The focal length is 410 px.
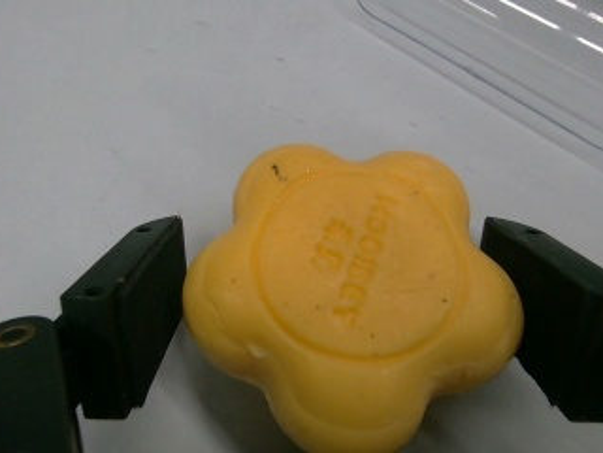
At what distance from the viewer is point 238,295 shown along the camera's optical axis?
7.2 cm

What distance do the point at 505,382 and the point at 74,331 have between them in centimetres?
9.4

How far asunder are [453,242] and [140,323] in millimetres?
58

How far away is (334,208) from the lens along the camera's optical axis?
0.260ft

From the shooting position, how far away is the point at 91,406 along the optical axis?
66mm

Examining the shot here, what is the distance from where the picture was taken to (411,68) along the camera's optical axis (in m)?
0.147

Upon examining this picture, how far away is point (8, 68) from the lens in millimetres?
145

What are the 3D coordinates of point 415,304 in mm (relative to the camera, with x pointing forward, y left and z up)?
(71, -20, -14)

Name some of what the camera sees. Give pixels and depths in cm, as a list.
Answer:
- soap (353,291): 7.2 cm

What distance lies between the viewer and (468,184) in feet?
0.410

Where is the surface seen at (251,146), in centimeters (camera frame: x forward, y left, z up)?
(13.1, 1.6, 2.6)

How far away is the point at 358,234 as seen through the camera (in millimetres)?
76

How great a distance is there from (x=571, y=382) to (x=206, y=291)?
0.063m

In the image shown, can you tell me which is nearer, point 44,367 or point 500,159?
point 44,367

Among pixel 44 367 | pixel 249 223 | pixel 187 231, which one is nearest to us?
pixel 44 367

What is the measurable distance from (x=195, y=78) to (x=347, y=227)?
9.7 cm

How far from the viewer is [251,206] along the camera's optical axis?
0.271ft

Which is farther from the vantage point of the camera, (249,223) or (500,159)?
(500,159)
